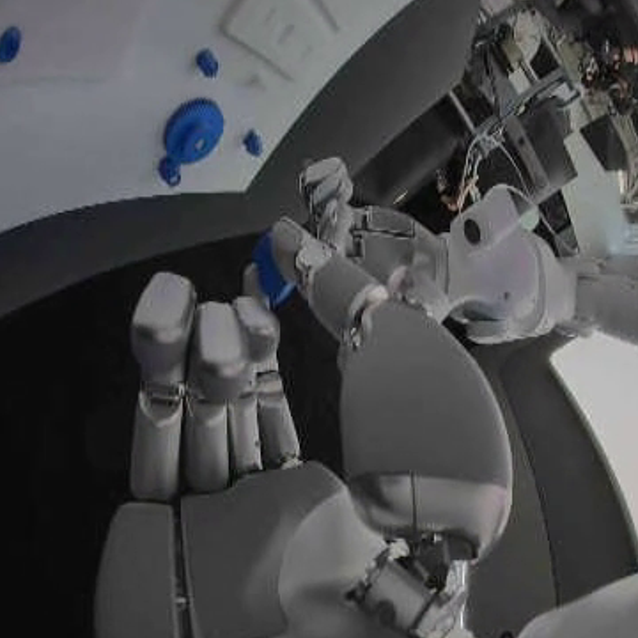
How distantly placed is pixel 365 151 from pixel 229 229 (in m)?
0.378

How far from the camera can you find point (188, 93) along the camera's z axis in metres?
0.145

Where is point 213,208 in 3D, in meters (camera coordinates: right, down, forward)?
(-0.162, -0.140, 0.333)

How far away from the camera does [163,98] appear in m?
0.132

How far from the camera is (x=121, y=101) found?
10.6cm

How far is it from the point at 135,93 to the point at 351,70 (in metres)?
0.267

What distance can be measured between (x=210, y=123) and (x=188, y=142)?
0.025 m

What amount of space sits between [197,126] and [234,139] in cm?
7.7

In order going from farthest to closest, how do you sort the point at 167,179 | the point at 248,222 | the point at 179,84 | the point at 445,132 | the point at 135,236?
the point at 445,132 → the point at 248,222 → the point at 135,236 → the point at 167,179 → the point at 179,84

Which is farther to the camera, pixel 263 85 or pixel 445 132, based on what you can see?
pixel 445 132

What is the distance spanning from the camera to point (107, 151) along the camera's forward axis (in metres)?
0.125

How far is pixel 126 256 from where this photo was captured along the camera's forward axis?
0.829ft

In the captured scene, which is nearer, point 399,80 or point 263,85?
point 263,85

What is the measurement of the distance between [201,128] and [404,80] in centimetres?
38.0

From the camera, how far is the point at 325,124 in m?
0.343

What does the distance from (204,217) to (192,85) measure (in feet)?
0.688

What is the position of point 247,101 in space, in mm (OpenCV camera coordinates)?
(-70, -178, 198)

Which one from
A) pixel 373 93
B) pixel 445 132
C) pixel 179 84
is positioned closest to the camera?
pixel 179 84

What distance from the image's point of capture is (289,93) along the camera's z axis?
0.225m

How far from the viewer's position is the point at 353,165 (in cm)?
58.8

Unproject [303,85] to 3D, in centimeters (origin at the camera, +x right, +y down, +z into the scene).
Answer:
(-1.3, -21.6, 22.7)

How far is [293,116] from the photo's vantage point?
0.267 m

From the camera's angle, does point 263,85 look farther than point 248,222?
No
